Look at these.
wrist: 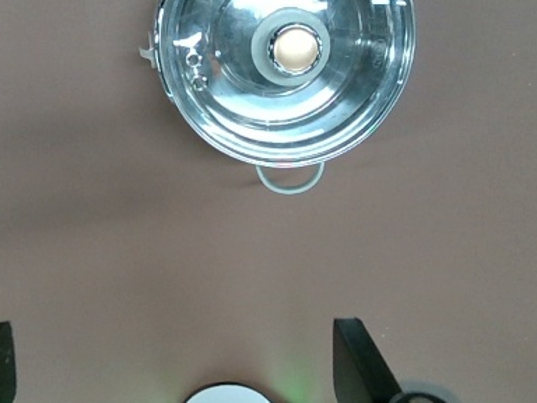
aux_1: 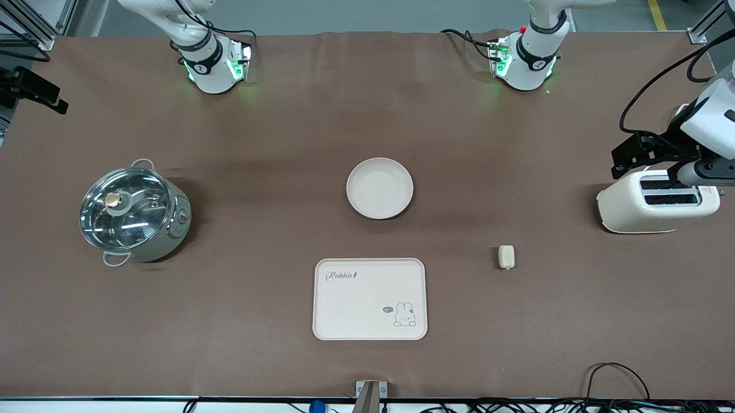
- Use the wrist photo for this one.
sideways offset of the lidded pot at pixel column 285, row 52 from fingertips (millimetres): right: 78
